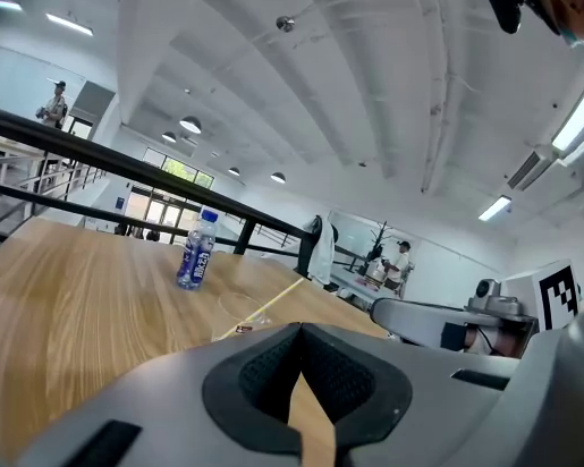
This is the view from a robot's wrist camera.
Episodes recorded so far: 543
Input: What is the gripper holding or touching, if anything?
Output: The gripper does not appear to be holding anything.
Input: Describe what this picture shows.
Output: A robot gripper faces a wooden tabletop with a bottle and a clear cup on it, in a large white room with dark railings, ceiling lights and people in the background.
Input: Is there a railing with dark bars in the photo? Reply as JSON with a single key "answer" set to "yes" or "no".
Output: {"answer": "yes"}
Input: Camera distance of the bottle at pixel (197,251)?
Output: 0.387 meters
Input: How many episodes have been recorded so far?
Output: 543 episodes
